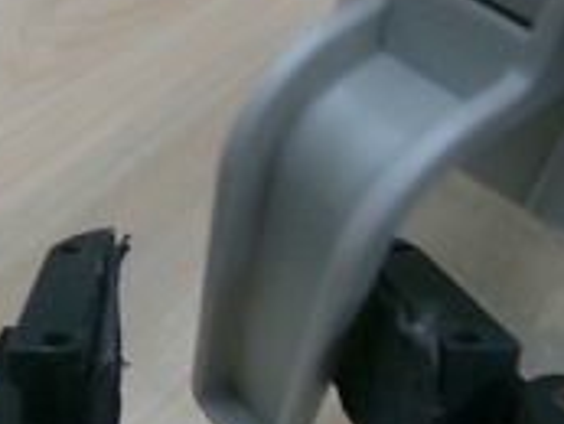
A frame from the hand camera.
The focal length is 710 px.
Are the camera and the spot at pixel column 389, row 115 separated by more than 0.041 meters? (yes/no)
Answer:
yes
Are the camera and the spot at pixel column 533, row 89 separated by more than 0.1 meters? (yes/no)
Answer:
no
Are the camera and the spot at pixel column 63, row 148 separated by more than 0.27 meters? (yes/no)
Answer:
no
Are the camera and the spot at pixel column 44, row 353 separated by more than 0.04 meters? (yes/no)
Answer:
yes
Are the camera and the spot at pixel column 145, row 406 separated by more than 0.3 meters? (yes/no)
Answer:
no
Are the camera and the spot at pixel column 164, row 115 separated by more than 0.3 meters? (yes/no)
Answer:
no
